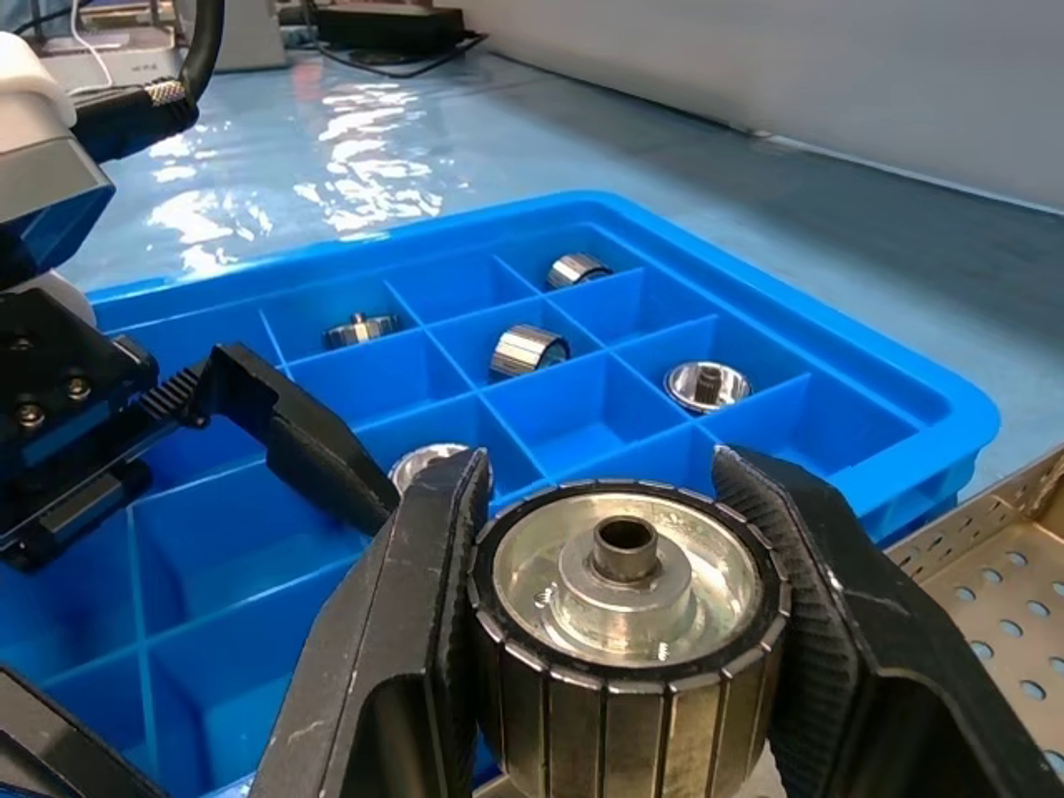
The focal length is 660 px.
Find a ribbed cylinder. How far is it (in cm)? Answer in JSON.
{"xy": [527, 351], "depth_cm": 24.7}
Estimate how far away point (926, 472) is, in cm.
17.1
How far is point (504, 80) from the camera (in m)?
0.805
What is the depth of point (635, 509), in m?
0.083
